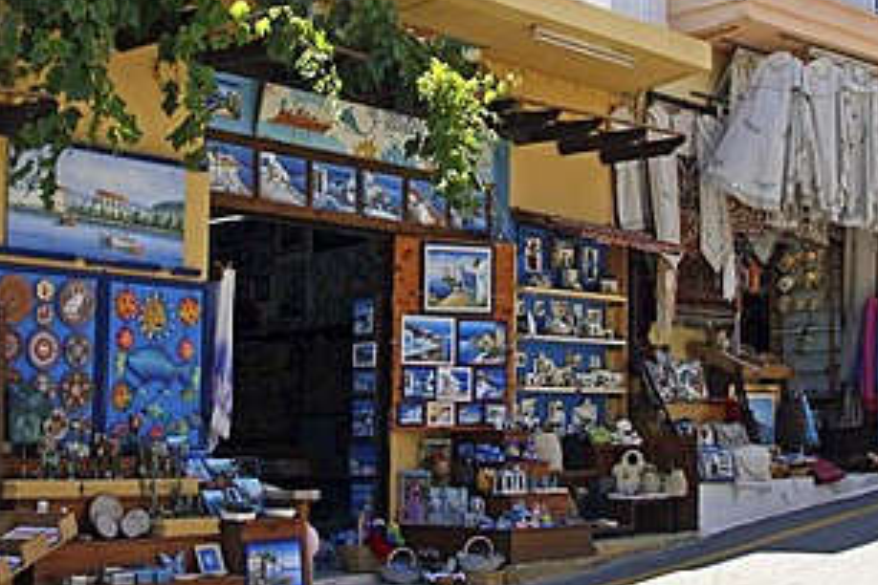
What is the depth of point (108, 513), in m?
9.727
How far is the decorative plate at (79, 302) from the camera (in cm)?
1052.7
